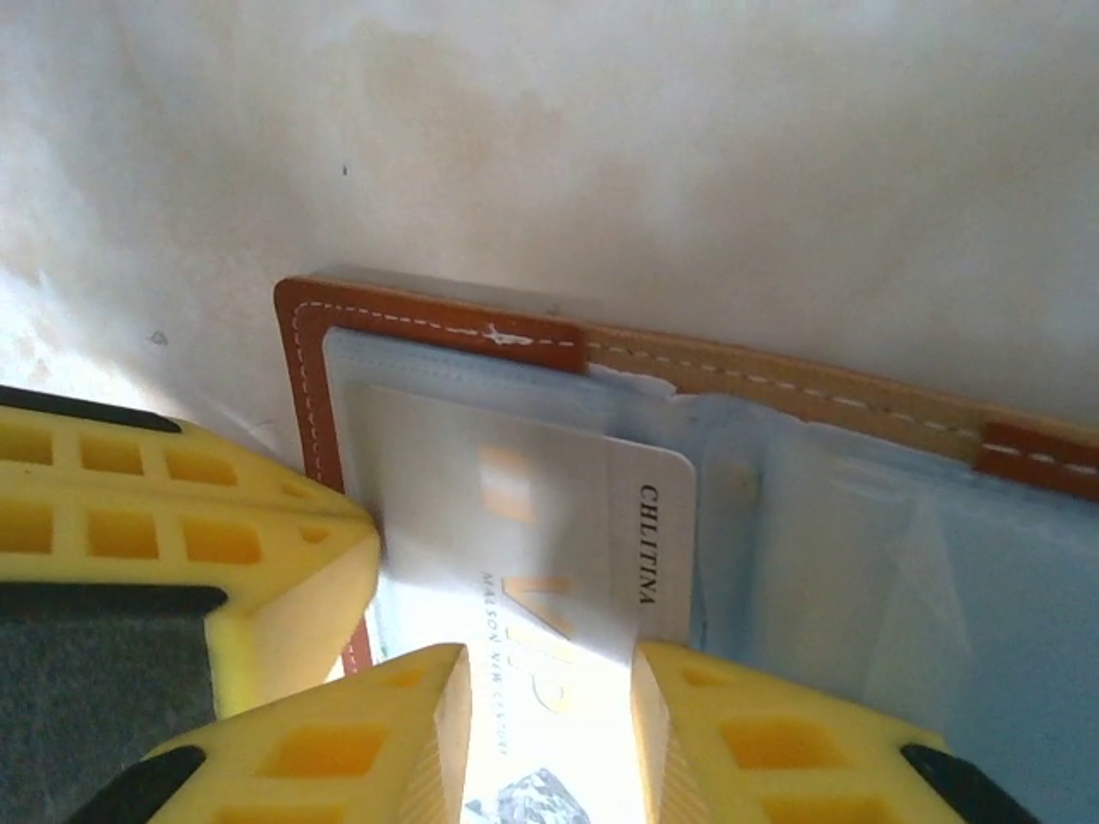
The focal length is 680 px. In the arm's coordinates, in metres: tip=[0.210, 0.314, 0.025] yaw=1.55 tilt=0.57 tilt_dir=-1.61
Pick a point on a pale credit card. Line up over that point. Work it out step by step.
Pale credit card: at (516, 517)
Going straight down, the gripper lands at: (577, 646)
Gap right in the picture: about -0.010 m
Gap up in the picture: about 0.018 m
Picture right, in the arm's axes = (cos(yaw), sin(yaw)) = (cos(1.55), sin(1.55)) = (0.021, 1.000)
Picture up, in the arm's axes = (-sin(yaw), cos(yaw)) = (-1.000, 0.021)
Move = gap right * picture right + gap up * picture up = -0.010 * (0.021, 1.000) + 0.018 * (-1.000, 0.021) = (-0.018, -0.010) m
New position = tip + move = (0.210, 0.314) + (-0.018, -0.010) = (0.192, 0.304) m
Length of the move = sqrt((-0.018)^2 + (-0.010)^2) = 0.021 m
Lined up before the move (within 0.02 m)? 0.021 >= 0.02, so no
